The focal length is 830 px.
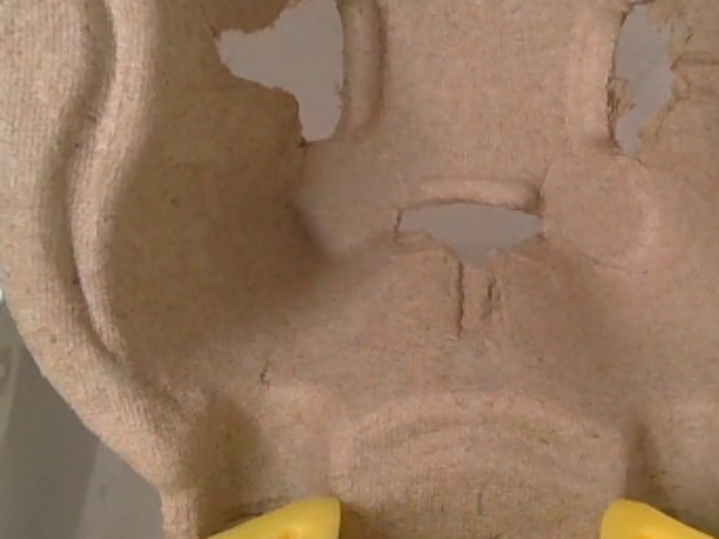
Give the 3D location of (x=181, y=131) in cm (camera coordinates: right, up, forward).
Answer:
(-1.9, 1.5, 9.3)

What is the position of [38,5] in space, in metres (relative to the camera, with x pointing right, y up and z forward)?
(-0.030, 0.025, 0.081)

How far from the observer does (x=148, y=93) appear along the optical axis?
0.281 ft

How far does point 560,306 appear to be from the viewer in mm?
108

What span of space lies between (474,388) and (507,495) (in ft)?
0.04

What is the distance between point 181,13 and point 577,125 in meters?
0.06

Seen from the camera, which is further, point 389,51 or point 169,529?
point 389,51

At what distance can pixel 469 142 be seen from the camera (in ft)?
0.40

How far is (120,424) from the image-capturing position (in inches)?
3.58

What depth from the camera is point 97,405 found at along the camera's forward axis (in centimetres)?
9.0

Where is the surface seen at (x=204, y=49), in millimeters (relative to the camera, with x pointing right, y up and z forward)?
(-17, 25, 95)

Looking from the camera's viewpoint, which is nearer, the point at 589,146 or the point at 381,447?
the point at 381,447

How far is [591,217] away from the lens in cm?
11.9

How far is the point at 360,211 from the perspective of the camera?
0.397 feet

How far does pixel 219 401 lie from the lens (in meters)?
0.10

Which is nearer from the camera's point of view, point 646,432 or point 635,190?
point 646,432

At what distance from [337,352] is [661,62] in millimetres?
60

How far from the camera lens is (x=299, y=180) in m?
0.12

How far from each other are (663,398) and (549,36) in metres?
0.05

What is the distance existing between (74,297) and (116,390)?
0.01 m
